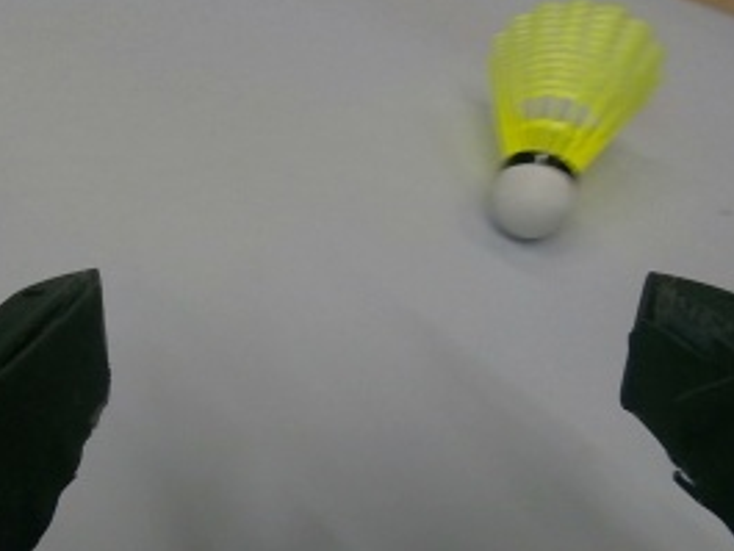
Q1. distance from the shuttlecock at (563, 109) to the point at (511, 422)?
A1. The distance of the shuttlecock at (563, 109) from the point at (511, 422) is about 0.112 m.

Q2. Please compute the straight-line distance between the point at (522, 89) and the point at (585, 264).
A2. Between the point at (522, 89) and the point at (585, 264), the distance is 0.067 m.

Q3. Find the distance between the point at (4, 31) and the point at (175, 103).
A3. Measured point to point, the point at (4, 31) and the point at (175, 103) are 0.103 m apart.

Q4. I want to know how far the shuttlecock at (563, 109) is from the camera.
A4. Looking through the camera, the shuttlecock at (563, 109) is about 0.218 m away.

